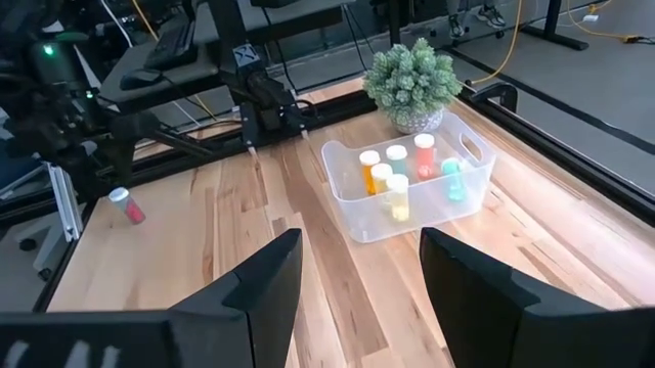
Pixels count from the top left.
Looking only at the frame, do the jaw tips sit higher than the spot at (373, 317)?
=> yep
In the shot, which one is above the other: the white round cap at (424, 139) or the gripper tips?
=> the white round cap at (424, 139)
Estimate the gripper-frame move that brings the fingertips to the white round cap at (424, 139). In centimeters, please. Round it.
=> right: 11, down: 5, forward: 35
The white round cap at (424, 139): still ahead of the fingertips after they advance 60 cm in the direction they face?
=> nope
